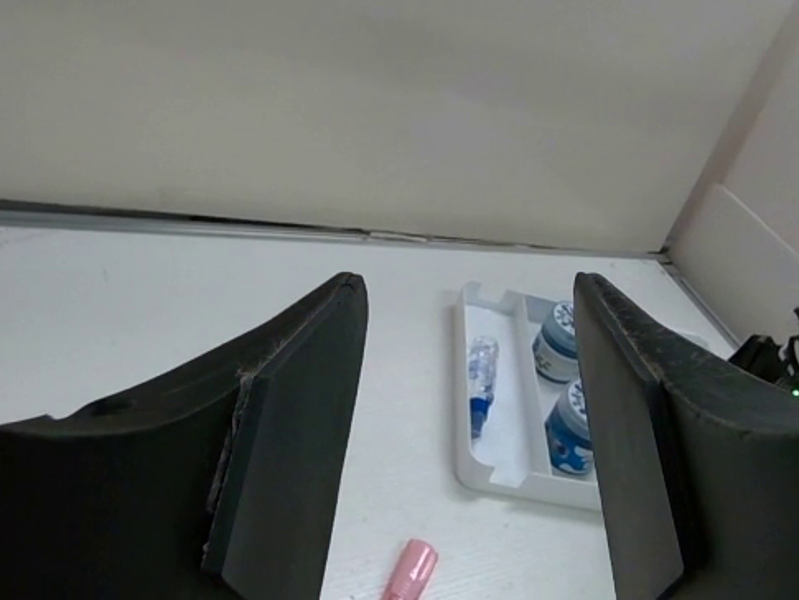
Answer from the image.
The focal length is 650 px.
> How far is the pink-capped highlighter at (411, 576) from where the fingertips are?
Approximately 42.5 cm.
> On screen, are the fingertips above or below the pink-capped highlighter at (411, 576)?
Above.
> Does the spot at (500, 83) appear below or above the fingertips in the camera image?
Above.
